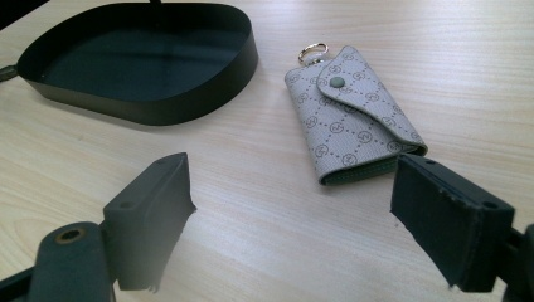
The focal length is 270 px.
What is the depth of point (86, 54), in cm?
35.0
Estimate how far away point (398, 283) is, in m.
0.134
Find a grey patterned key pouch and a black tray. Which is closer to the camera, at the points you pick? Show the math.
Grey patterned key pouch: at (360, 131), depth ≈ 16.8 cm
Black tray: at (147, 63), depth ≈ 30.4 cm
Depths: 16.8 < 30.4
Closer to the camera: grey patterned key pouch
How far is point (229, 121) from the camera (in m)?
0.227
